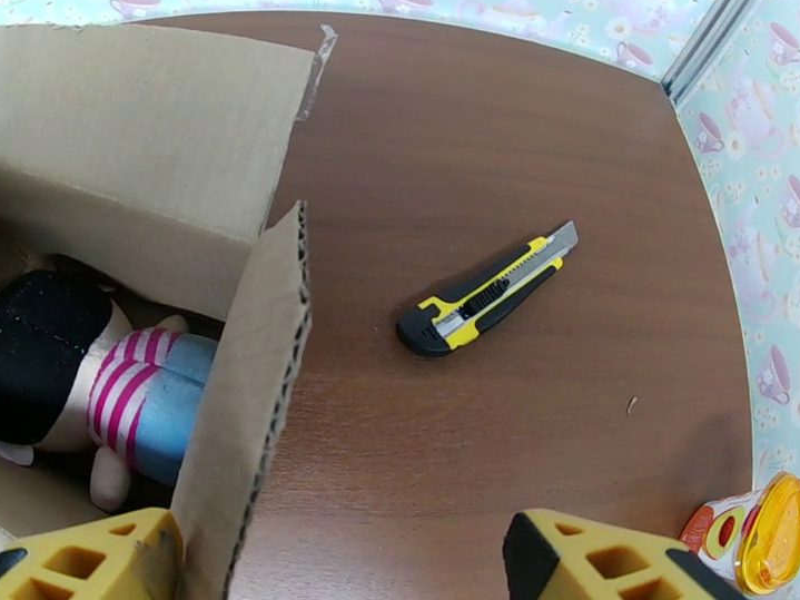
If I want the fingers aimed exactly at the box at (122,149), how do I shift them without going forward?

left: 3.4 inches, up: 2.5 inches

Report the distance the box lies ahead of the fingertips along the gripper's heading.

4.0 inches

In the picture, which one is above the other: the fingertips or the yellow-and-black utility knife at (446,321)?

the yellow-and-black utility knife at (446,321)

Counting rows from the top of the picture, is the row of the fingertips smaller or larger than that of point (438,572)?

smaller

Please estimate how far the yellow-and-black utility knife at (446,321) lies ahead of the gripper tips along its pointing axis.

8.1 inches

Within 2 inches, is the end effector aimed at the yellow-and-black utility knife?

no

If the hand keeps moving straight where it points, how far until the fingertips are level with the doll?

4.0 inches

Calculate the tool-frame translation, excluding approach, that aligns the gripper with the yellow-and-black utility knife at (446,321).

right: 2.3 inches, down: 2.7 inches

